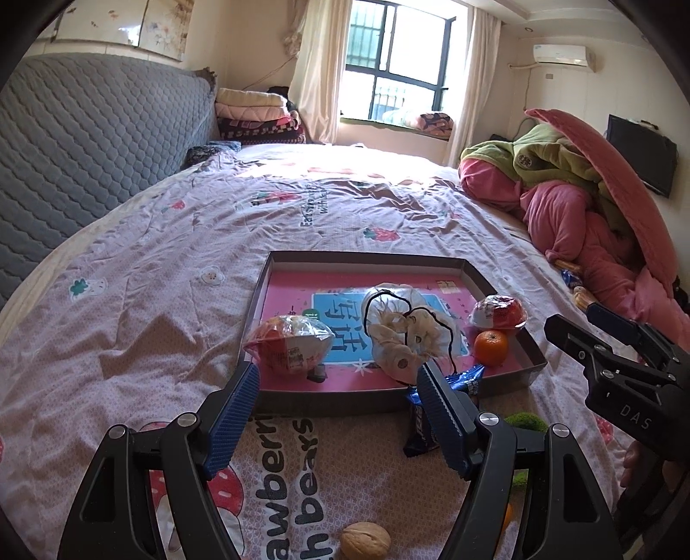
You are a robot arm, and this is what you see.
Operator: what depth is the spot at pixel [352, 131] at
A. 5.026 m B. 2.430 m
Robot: B. 2.430 m
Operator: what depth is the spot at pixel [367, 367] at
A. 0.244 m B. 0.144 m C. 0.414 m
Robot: A. 0.244 m
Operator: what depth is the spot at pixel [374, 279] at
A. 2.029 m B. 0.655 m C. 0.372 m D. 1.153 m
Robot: C. 0.372 m
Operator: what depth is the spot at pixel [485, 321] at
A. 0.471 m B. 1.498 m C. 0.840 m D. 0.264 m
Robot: D. 0.264 m
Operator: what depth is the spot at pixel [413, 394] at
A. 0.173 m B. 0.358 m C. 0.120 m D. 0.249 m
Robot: A. 0.173 m
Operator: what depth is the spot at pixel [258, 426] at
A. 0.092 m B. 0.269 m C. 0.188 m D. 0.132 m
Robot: C. 0.188 m
